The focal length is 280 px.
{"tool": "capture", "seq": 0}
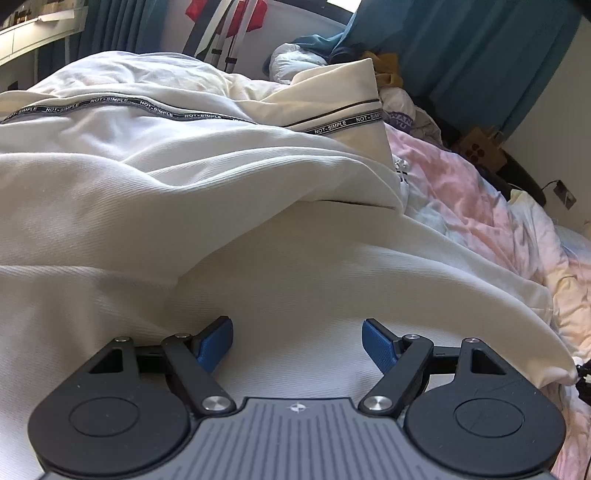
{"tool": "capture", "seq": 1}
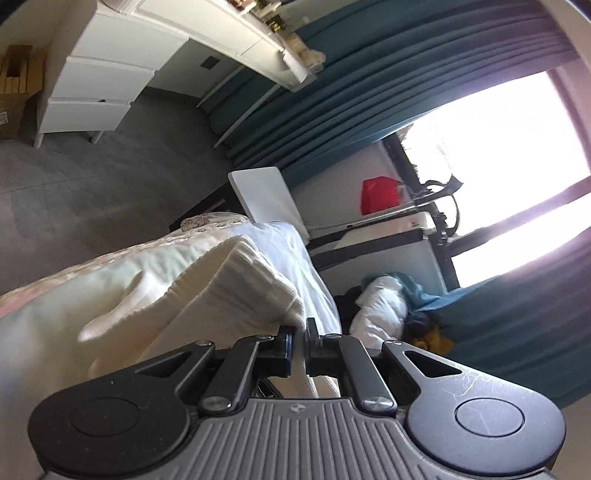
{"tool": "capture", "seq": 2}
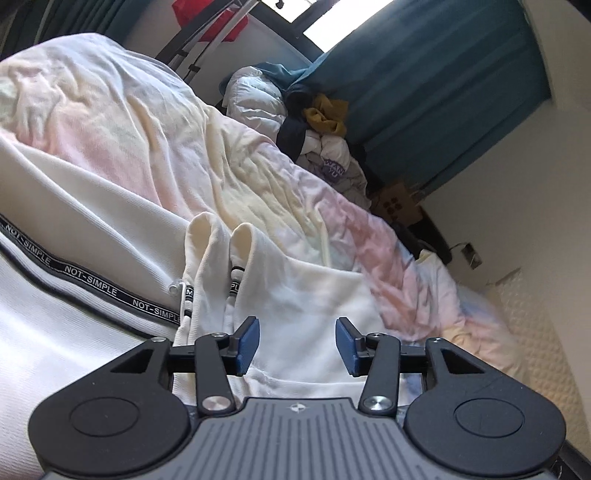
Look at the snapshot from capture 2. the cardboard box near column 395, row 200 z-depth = 68.4 inches.
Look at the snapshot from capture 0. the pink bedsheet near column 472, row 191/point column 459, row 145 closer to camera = The pink bedsheet near column 472, row 191.
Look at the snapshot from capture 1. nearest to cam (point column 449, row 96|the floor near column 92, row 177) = The floor near column 92, row 177.
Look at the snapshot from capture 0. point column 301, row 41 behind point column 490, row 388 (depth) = 37.5 inches.
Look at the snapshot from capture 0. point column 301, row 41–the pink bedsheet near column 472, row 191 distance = 43.2 inches.
